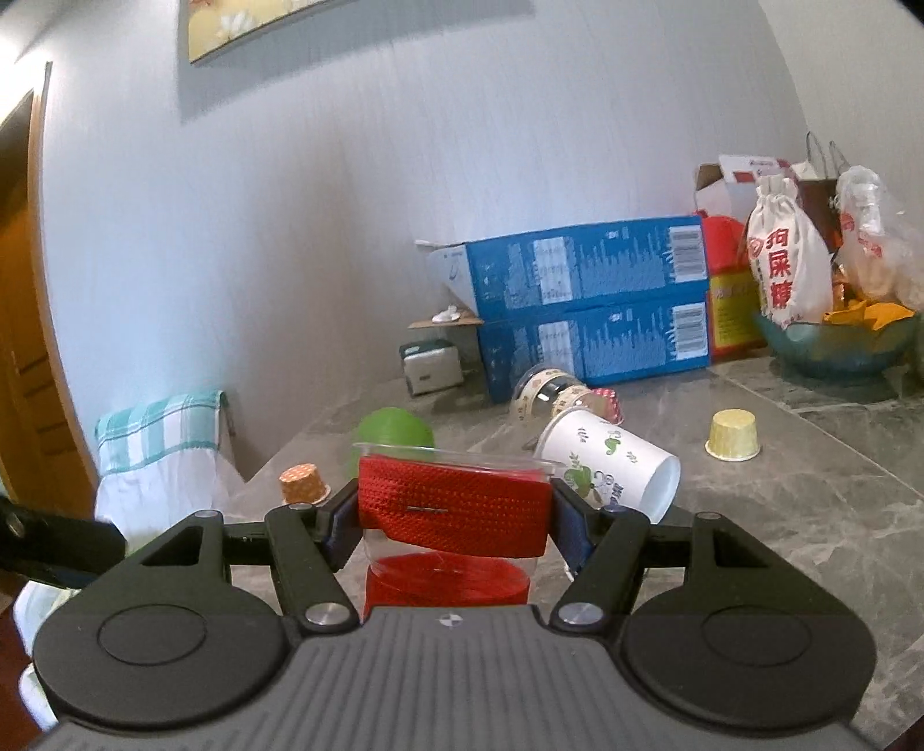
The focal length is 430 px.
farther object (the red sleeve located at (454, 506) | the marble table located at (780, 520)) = marble table
